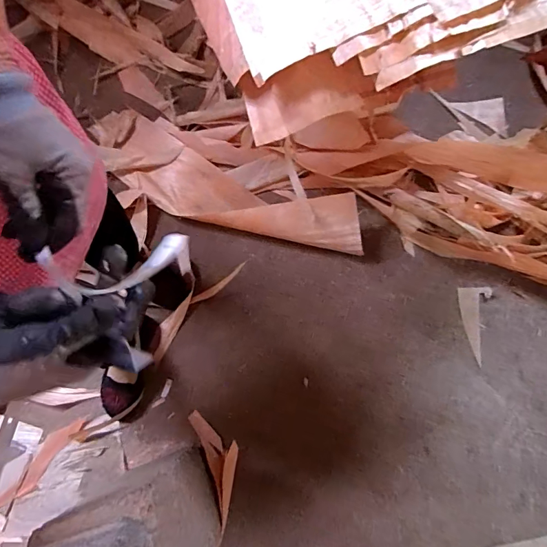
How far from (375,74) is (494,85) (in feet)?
2.981

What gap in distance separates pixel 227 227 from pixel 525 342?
785 millimetres

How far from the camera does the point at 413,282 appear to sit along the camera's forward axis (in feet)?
3.267

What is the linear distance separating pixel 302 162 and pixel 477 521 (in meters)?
0.926

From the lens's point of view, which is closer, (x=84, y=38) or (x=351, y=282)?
(x=351, y=282)

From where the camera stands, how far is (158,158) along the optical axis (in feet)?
3.499

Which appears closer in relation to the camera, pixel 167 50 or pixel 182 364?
pixel 182 364

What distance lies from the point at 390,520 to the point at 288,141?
0.916 meters

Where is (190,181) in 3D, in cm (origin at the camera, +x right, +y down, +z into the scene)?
(-21.9, -24.2, 105.5)

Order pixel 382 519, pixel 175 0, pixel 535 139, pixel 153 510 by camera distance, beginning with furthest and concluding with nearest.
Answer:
pixel 175 0
pixel 535 139
pixel 382 519
pixel 153 510

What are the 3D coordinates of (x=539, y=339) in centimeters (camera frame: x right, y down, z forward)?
(64.3, 15.9, 97.0)

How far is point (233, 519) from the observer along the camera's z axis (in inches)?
35.40

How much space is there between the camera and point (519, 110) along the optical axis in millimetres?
1110

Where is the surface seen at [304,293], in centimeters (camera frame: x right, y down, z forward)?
(7.7, 5.0, 101.1)

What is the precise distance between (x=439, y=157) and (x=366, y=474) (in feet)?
2.586

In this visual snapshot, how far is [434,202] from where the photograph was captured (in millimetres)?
1003

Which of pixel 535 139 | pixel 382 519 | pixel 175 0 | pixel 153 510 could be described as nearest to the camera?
pixel 153 510

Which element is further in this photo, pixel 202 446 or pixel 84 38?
pixel 84 38

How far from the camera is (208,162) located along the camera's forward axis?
1053mm

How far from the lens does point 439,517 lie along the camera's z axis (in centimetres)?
90.4

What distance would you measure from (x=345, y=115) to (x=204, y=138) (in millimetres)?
369

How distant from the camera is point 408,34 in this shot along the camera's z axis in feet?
1.380

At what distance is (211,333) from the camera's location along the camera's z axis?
3.295ft
